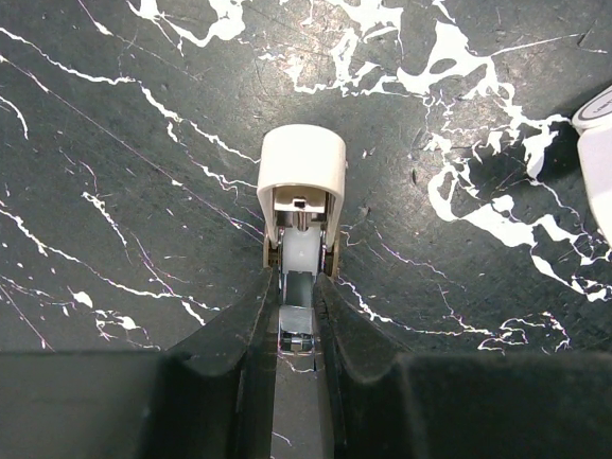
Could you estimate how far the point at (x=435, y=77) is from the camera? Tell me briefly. Looks like 15.6 cm.
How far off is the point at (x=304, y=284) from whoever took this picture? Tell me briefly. I'd say 15.0 cm.
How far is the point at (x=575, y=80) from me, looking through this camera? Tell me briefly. Depth: 15.5 cm.
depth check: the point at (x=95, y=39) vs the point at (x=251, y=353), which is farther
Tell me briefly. Farther: the point at (x=95, y=39)
